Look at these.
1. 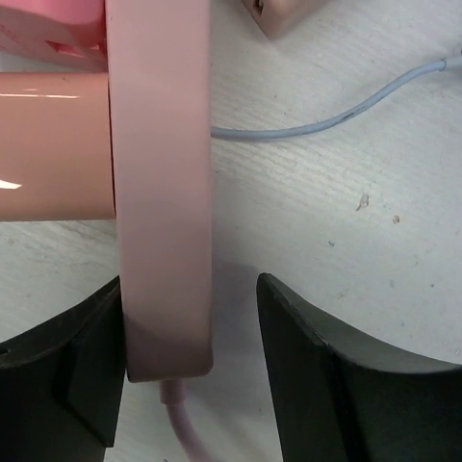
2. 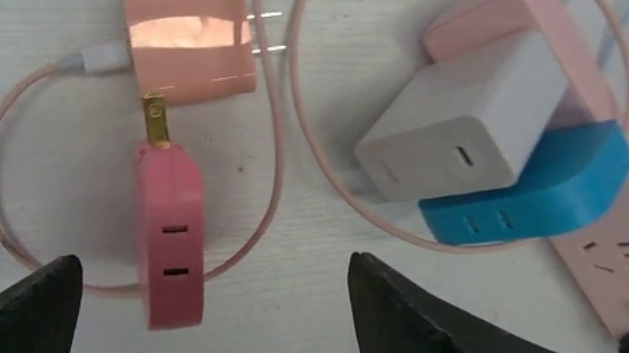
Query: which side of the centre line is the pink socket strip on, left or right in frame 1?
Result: left
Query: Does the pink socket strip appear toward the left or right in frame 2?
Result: right
